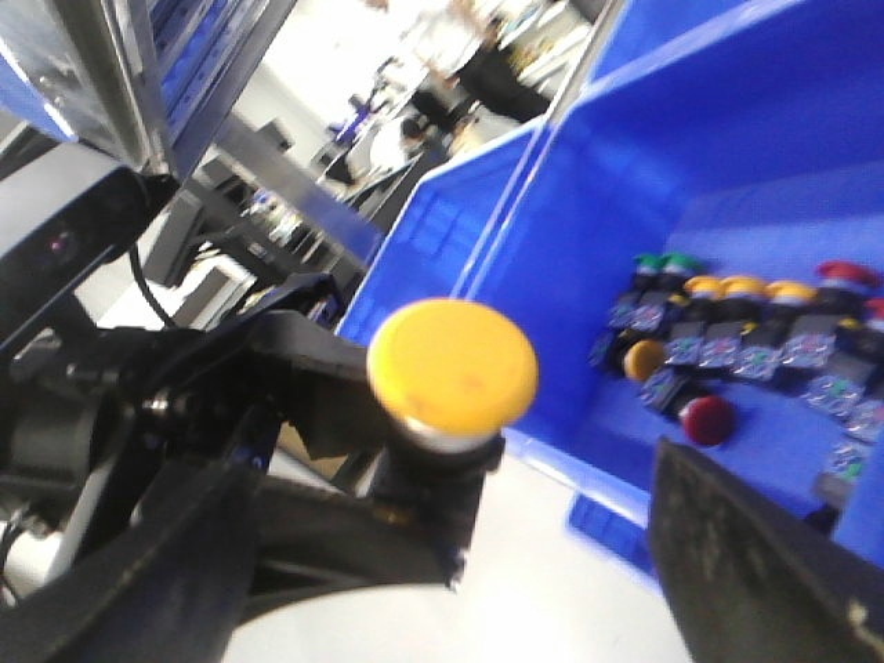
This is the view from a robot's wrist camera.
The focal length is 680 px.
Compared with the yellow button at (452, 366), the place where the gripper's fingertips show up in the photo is lower.
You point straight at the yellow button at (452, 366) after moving 0 cm to the left and 1 cm up.
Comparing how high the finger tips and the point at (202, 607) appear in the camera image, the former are higher.
